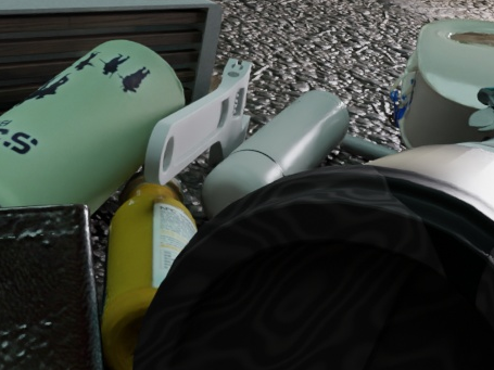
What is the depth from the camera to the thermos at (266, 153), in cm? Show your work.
Edge pixels: (205, 214), (344, 102)
Actual size parallel to the image plane ~ 13.6 cm
Apparent size = sqrt((344 - 205)**2 + (214 - 102)**2) = 179 px
Focal length ~ 1000 px
Distance from the camera = focal length * actual size / apparent size = 1000 * 13.6 / 179 = 76.0 cm
